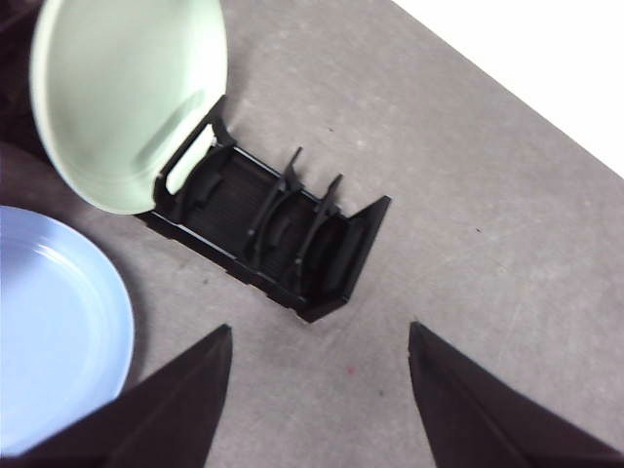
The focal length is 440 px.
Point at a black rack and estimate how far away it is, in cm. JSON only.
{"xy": [328, 243], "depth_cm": 43.7}
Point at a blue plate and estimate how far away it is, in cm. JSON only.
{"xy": [65, 309], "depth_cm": 32.9}
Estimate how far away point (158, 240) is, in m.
0.38
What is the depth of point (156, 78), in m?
0.37
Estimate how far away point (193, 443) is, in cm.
9.4
